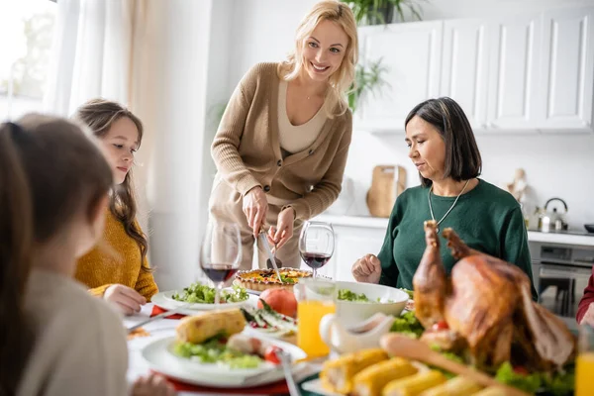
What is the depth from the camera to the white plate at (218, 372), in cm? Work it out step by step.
Edge pixels: (142, 349), (305, 356)
Actual size across the line of sight ≈ 25.0 cm
Size in the image = √((305 - 142)² + (356 - 349)²) = 163 px
Focal length ≈ 540 px
Distance = focal length × actual size / size in the image = 540 × 25.0 / 163 = 82.8 cm
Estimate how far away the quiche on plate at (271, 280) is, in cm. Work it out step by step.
Edge pixels: (235, 280), (311, 276)
Actual size across the line of sight ≈ 23.5 cm
Size in the image = √((311 - 235)² + (280 - 276)²) = 76 px
Distance = focal length × actual size / size in the image = 540 × 23.5 / 76 = 167.0 cm
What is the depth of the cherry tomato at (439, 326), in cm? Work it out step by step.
Edge pixels: (431, 328), (448, 326)
Actual size across the line of sight ≈ 3.1 cm
Size in the image = √((448 - 431)² + (328 - 326)²) = 17 px
Distance = focal length × actual size / size in the image = 540 × 3.1 / 17 = 98.5 cm
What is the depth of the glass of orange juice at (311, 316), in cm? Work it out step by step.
Edge pixels: (315, 277), (315, 358)
Actual size across the line of sight ≈ 15.5 cm
Size in the image = 358 - 277 = 81 px
Distance = focal length × actual size / size in the image = 540 × 15.5 / 81 = 103.3 cm
